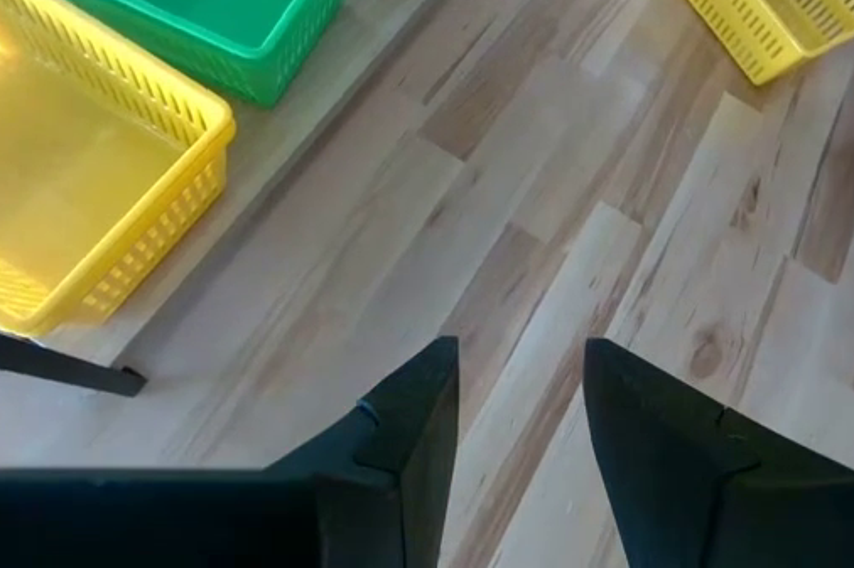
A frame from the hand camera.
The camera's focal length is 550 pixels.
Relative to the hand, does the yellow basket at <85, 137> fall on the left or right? left
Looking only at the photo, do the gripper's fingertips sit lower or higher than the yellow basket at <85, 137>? lower
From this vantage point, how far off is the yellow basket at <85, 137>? 26.5cm
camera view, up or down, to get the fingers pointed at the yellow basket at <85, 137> up
